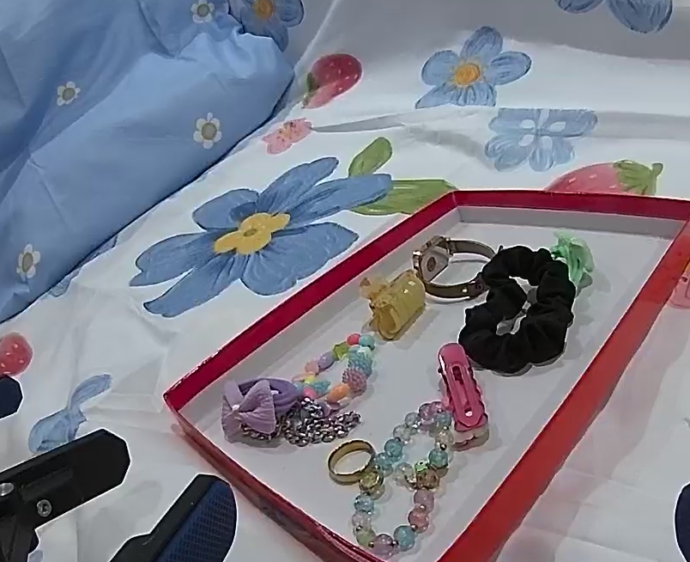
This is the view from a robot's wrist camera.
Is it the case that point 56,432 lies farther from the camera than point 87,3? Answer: Nope
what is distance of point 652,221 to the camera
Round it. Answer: Roughly 12 in
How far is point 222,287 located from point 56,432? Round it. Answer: Roughly 8 in
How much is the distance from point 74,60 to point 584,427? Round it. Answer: Roughly 37 in
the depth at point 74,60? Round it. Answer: Roughly 31 in
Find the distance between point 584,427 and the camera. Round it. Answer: Roughly 8 in
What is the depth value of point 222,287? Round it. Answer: Roughly 18 in
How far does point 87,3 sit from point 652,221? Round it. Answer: Roughly 37 in
